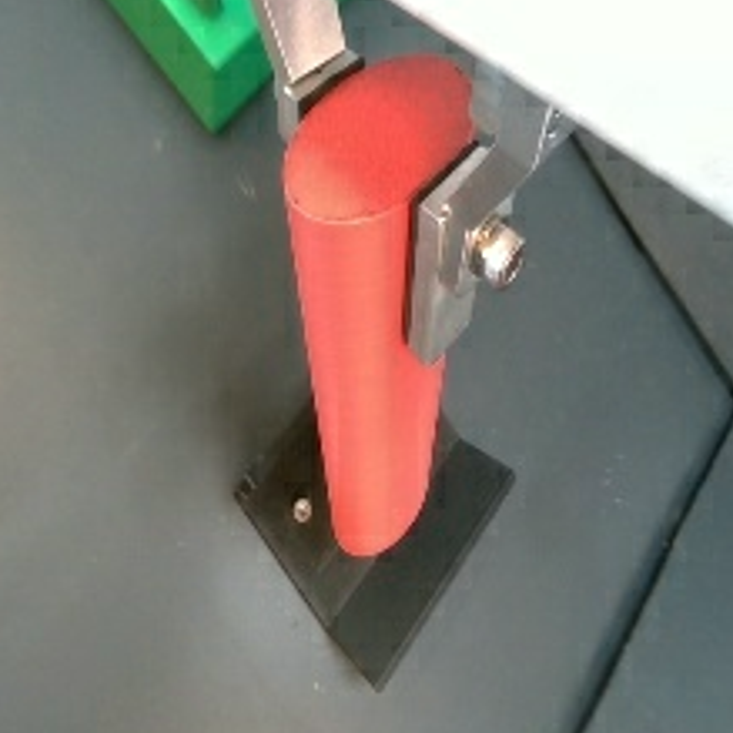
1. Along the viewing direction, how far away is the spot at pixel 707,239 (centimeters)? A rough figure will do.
40 centimeters, roughly.
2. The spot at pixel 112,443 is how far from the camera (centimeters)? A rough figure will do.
That's 27 centimeters.
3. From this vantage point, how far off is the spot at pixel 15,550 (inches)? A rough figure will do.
Around 10 inches.
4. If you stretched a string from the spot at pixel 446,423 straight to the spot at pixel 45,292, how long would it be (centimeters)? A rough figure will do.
About 24 centimeters apart.
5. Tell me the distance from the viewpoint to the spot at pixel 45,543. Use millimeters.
Roughly 256 millimeters from the viewpoint.
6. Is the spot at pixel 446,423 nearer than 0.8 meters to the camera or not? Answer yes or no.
Yes
